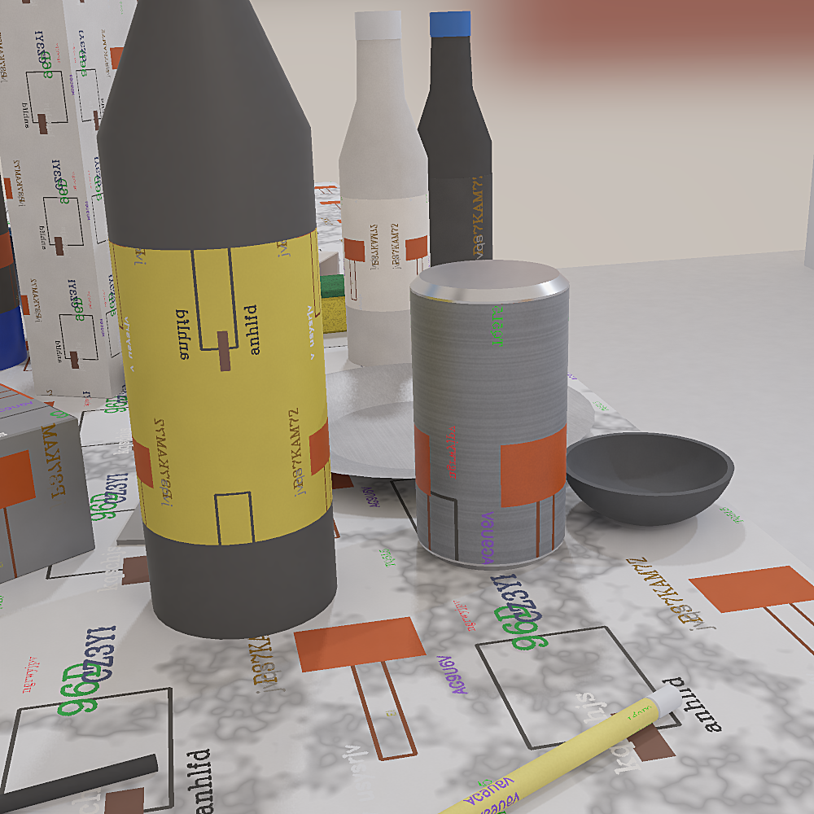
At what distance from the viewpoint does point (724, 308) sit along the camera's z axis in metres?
4.56

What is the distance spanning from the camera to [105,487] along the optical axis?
0.56 meters

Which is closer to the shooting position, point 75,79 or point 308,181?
point 308,181

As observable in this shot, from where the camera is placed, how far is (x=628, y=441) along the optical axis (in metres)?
0.54

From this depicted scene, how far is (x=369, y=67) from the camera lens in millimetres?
700

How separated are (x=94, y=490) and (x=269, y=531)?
18.9cm

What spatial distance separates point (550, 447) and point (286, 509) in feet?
0.38

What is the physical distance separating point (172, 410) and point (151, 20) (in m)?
0.13

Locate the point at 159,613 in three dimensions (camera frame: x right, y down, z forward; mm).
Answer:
(-98, 81, 430)

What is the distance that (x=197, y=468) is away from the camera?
1.294 feet

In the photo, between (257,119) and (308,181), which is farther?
(308,181)

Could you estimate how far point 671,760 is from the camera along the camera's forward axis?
1.116 ft

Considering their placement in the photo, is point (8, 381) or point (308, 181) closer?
point (308, 181)

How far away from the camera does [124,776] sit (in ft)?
1.10

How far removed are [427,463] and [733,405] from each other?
10.207 feet

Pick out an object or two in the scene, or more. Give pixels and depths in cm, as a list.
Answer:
- can [490,411]: 43.6 cm

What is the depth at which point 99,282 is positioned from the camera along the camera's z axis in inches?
26.77

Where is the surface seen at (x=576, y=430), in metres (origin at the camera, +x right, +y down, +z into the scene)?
(0.090, 0.012, 0.579)
